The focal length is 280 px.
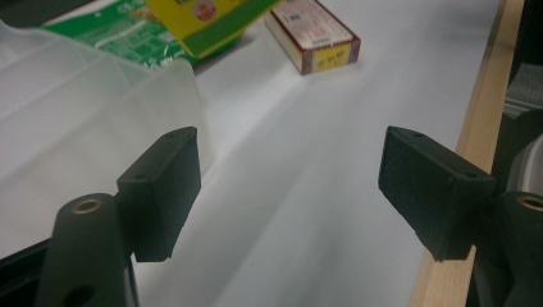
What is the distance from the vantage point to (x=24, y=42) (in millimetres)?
246

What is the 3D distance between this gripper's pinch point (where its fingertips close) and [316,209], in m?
0.082

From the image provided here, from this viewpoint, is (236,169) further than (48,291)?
Yes

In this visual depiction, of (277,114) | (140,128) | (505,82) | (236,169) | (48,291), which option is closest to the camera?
(48,291)

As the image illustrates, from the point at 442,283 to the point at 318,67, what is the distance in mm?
197

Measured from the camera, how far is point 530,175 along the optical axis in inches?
9.42

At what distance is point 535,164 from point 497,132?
65mm

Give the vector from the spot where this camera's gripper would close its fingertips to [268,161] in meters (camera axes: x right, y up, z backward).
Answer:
(-0.007, -0.010, -0.094)

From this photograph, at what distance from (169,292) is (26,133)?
0.169 meters

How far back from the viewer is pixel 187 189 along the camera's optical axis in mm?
94

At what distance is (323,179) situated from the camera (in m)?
0.189

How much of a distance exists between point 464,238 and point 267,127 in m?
0.165

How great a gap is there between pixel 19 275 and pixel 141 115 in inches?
2.90

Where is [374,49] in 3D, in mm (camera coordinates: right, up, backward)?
(107, 109, -288)

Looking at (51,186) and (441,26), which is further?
(441,26)

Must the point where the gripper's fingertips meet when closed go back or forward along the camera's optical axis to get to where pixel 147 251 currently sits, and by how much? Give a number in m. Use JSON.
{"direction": "back", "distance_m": 0.031}

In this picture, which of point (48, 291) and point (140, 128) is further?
point (140, 128)

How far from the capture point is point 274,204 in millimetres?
179

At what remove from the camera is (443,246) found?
0.078m

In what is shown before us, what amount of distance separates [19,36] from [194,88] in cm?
21.7

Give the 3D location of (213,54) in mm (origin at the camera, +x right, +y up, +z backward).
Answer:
(-63, 108, -301)

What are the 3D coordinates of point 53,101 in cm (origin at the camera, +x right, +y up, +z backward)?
(-17.1, 4.1, -21.5)

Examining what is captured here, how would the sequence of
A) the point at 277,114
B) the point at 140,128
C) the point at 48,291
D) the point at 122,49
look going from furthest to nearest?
the point at 122,49
the point at 277,114
the point at 140,128
the point at 48,291

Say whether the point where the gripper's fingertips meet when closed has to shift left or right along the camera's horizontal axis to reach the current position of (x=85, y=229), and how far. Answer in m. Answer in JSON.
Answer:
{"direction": "left", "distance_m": 0.046}

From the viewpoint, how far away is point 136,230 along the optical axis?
0.074 metres

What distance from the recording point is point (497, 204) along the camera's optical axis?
0.230 ft

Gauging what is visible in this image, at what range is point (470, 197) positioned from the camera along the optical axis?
0.235ft
